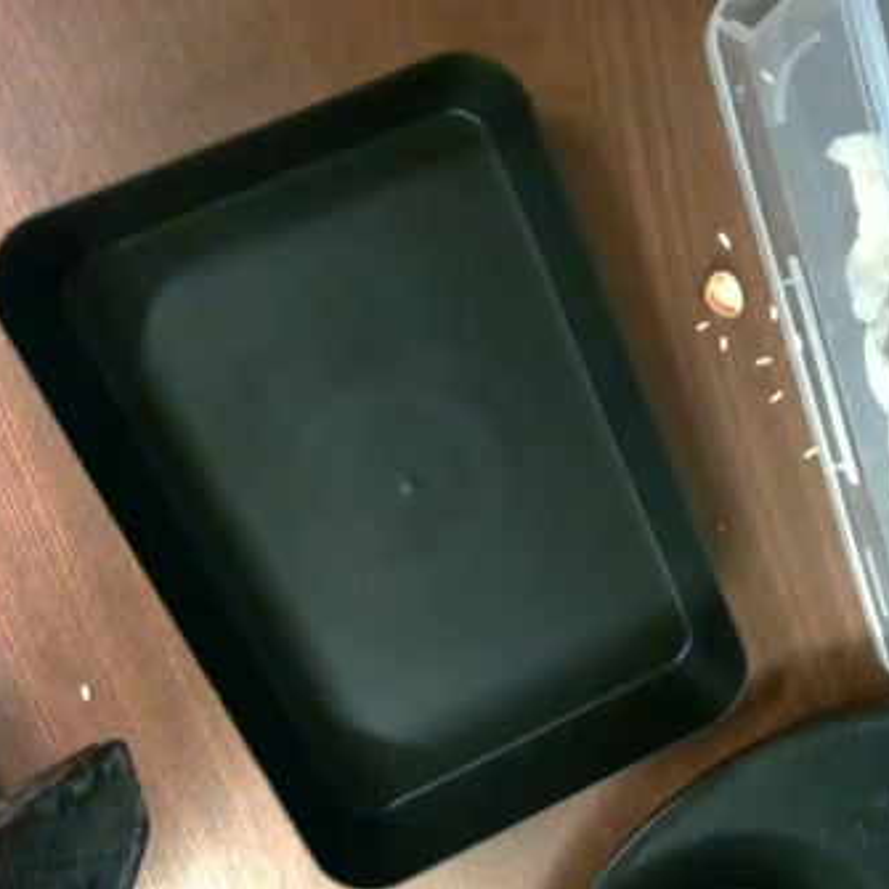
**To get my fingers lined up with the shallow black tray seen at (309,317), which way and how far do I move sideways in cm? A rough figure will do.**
Left: 10 cm.

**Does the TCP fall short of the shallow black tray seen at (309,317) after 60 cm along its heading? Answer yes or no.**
No.

